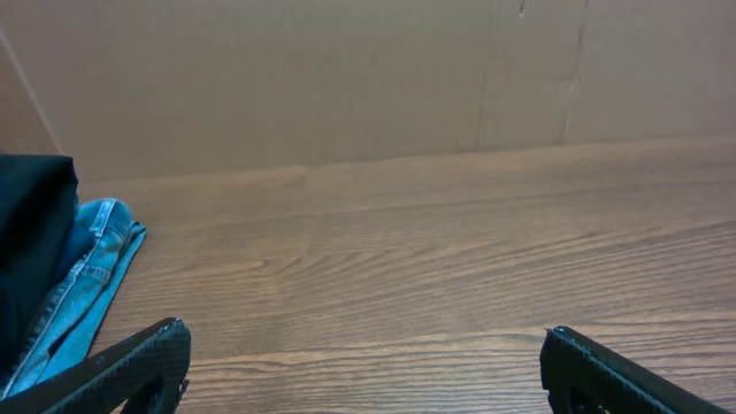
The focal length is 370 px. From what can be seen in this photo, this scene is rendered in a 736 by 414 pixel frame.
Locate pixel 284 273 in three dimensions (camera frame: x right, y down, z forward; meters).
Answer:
(-0.086, 0.066, 0.380)

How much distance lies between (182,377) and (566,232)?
1.367 ft

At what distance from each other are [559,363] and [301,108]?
0.540 meters

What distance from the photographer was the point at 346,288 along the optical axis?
35.6cm

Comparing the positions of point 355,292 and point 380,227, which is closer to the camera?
point 355,292

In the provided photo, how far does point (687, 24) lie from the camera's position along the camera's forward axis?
567 millimetres

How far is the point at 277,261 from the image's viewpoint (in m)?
0.396

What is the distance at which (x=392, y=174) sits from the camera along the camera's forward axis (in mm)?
567

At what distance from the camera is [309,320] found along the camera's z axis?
32.2cm

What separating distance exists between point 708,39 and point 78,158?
3.307 feet

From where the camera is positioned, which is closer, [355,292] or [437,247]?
[355,292]

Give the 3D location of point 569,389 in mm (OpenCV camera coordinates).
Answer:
(45, 41, 84)

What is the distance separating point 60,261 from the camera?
0.314 m

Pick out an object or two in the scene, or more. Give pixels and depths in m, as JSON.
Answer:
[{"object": "brown cardboard wall", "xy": [344, 79], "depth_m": 0.557}]

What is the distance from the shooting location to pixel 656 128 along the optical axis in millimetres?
640

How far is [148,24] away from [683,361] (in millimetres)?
678

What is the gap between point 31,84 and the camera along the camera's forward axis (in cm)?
52.7

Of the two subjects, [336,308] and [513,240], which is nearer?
[336,308]
